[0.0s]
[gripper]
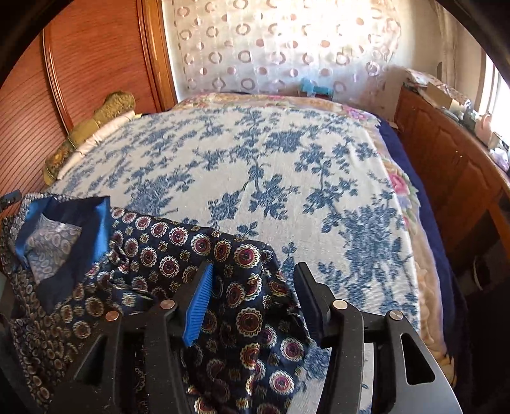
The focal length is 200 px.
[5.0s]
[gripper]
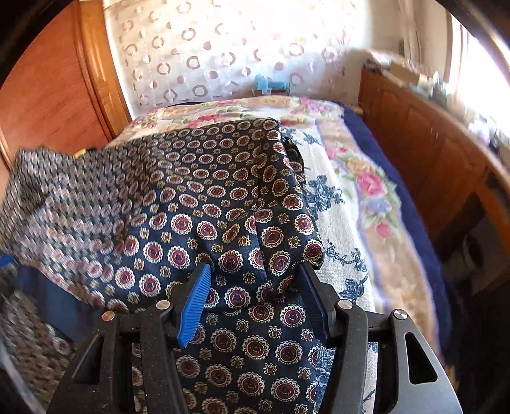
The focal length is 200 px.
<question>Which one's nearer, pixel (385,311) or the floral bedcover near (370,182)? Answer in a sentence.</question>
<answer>In the depth comparison of pixel (385,311) and the floral bedcover near (370,182), the closer one is pixel (385,311).</answer>
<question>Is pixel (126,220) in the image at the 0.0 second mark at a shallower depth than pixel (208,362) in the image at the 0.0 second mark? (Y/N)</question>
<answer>N.</answer>
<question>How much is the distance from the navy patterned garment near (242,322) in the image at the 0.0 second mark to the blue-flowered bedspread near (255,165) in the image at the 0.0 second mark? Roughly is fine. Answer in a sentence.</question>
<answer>The 3D distance between the navy patterned garment near (242,322) in the image at the 0.0 second mark and the blue-flowered bedspread near (255,165) in the image at the 0.0 second mark comes to 18 centimeters.</answer>
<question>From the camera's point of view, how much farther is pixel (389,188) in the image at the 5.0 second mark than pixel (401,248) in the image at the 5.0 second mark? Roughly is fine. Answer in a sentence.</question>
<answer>With pixel (401,248) in the image at the 5.0 second mark set to zero depth, pixel (389,188) in the image at the 5.0 second mark sits at 7 centimeters.</answer>
